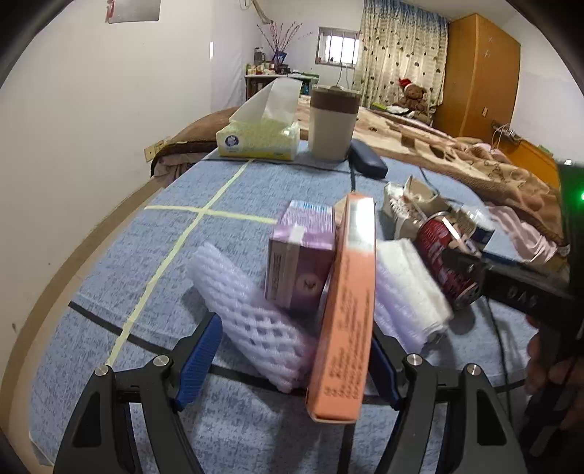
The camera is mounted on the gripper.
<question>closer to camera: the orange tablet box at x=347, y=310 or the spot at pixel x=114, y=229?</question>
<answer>the orange tablet box at x=347, y=310</answer>
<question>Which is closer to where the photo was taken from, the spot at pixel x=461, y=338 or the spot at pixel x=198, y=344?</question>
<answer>the spot at pixel x=198, y=344</answer>
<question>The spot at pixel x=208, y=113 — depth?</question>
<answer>1471 mm</answer>
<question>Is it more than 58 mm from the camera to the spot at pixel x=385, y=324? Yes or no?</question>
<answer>yes</answer>
